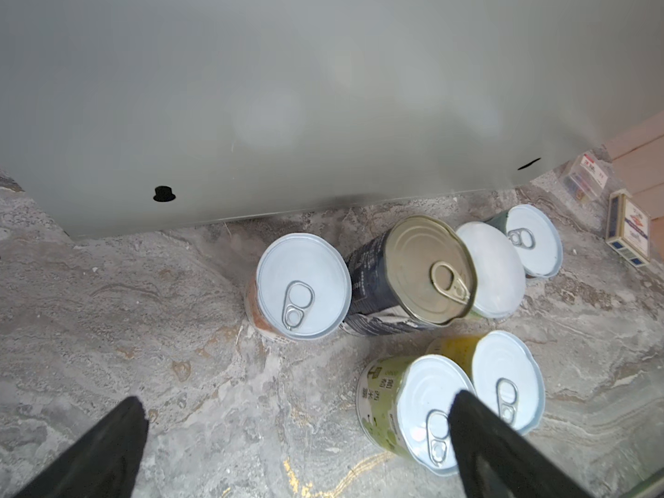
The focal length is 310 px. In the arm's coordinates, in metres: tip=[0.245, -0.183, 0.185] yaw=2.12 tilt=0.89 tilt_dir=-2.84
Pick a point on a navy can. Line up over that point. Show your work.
Navy can: at (414, 269)
Spot straight below the gripper: (229, 387)
Offset right in the picture ≈ 0.106 m
Offset up in the picture ≈ 0.070 m
Picture right, in the arm's axes = (cos(yaw), sin(yaw)) = (cos(2.12), sin(2.12)) = (-0.522, 0.853)
Picture up, in the arm's axes = (-sin(yaw), cos(yaw)) = (-0.853, -0.522)
Move = offset right · picture right + offset up · picture up = 0.106 · (-0.522, 0.853) + 0.070 · (-0.853, -0.522) = (-0.115, 0.054) m
Goal = tip + move = (0.245, -0.183) + (-0.115, 0.054) = (0.130, -0.129) m
Length of the move = √((-0.115)² + 0.054²) = 0.127 m
Already lined up (within 0.02 m)? 0.127 ≥ 0.02, so no
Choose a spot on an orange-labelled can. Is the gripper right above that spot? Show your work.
Orange-labelled can: at (301, 284)
Spot straight below the gripper: (229, 387)
Offset right in the picture ≈ 0.040 m
Offset up in the picture ≈ 0.067 m
Picture right, in the arm's axes = (cos(yaw), sin(yaw)) = (cos(2.12), sin(2.12)) = (-0.522, 0.853)
Picture up, in the arm's axes = (-sin(yaw), cos(yaw)) = (-0.853, -0.522)
Move = offset right · picture right + offset up · picture up = 0.040 · (-0.522, 0.853) + 0.067 · (-0.853, -0.522) = (-0.078, -0.001) m
Goal = tip + move = (0.245, -0.183) + (-0.078, -0.001) = (0.167, -0.184) m
Length of the move = √((-0.078)² + (-0.001)²) = 0.078 m
Lined up (within 0.02 m)? 0.078 ≥ 0.02, so no
